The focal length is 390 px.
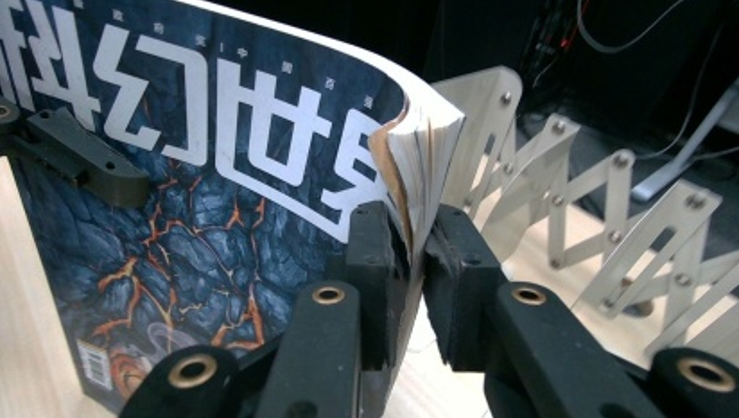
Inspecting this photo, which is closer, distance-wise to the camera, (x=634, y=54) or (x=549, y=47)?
(x=634, y=54)

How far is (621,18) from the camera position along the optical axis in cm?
152.5

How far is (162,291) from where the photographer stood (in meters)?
0.18

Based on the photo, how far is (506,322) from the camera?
0.210 feet

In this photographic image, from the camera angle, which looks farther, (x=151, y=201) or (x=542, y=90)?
(x=542, y=90)

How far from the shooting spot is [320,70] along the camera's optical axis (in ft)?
0.32

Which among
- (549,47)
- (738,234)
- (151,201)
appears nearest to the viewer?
(151,201)

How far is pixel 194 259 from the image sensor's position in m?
0.16

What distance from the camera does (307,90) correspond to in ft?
0.34

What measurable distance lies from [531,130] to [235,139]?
2017 mm

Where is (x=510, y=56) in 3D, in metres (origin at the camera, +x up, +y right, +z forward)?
(0.678, 0.625, 1.721)

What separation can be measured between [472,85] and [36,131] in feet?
0.87

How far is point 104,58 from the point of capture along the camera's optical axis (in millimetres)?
135

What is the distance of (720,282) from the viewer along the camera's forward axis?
24.5 cm

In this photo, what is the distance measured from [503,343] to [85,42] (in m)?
0.16

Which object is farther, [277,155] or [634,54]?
[634,54]

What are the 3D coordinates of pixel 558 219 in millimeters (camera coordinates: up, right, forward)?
(-9, 155, 318)

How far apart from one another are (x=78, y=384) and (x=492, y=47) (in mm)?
1752

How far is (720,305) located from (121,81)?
0.47 meters

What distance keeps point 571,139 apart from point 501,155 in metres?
0.07

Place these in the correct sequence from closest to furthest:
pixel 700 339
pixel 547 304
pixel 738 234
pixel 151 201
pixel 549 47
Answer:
pixel 547 304, pixel 151 201, pixel 700 339, pixel 738 234, pixel 549 47

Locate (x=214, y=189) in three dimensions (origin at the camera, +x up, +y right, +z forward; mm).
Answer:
(7, -55, 138)

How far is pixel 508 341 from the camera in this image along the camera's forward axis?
6.3 centimetres
